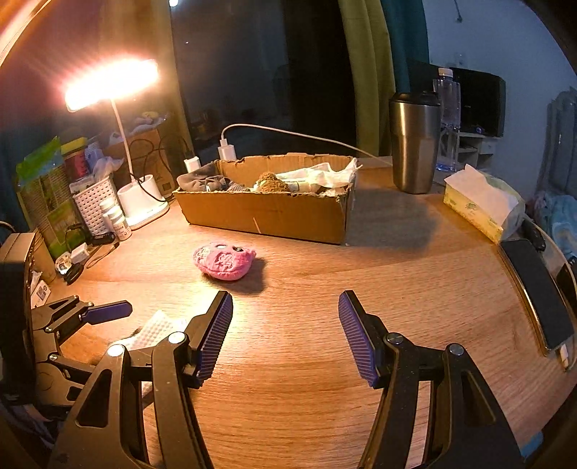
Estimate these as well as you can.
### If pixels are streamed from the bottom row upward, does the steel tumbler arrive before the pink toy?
no

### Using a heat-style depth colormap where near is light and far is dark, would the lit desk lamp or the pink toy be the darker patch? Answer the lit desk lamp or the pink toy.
the lit desk lamp

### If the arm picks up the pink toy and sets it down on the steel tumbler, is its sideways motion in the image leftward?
no

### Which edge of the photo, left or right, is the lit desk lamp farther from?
right

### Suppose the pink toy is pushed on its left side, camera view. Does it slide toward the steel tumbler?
yes

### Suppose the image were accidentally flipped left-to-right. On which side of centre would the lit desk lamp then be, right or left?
right

